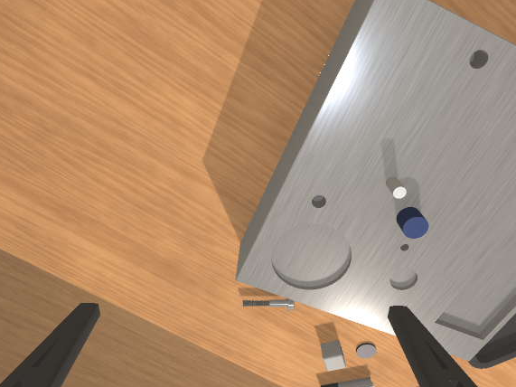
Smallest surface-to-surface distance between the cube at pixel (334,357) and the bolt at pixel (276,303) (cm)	5.5 centimeters
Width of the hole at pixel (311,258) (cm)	5.4 centimeters
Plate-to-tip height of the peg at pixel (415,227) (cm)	1.2 centimeters
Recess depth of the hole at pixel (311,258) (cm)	0.3 centimeters
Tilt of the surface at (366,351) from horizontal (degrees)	0°
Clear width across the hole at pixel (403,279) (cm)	1.9 centimeters
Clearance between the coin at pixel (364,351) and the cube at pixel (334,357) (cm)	1.2 centimeters
